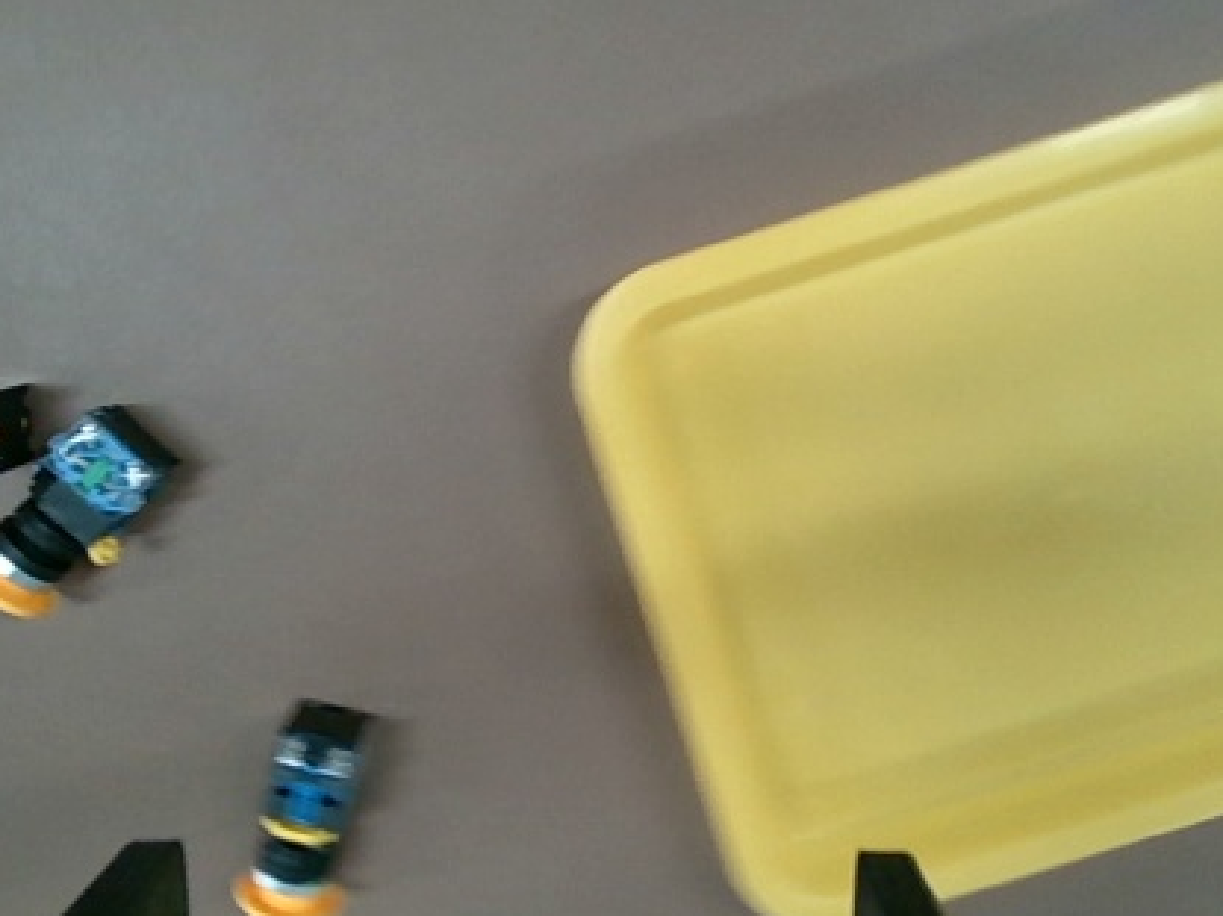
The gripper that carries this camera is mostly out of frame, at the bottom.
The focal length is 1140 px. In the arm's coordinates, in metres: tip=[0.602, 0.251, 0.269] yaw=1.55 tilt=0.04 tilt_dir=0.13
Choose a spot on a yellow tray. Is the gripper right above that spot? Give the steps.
Yellow tray: pixel (1077, 496)
Spot straight below the gripper: (568, 512)
Error right in the image ≈ 0.195 m
Error up in the image ≈ 0.003 m
Image right, in the arm's axes = (cos(yaw), sin(yaw)) = (cos(1.55), sin(1.55)) = (0.021, 1.000)
Image up, in the arm's axes = (-sin(yaw), cos(yaw)) = (-1.000, 0.021)
Move = error right * image right + error up * image up = 0.195 * (0.021, 1.000) + 0.003 * (-1.000, 0.021) = (0.001, 0.195) m
New position = tip + move = (0.602, 0.251) + (0.001, 0.195) = (0.603, 0.446) m
Distance to move = sqrt(0.001^2 + 0.195^2) = 0.195 m
Lined up (within 0.02 m)? 0.195 >= 0.02, so no
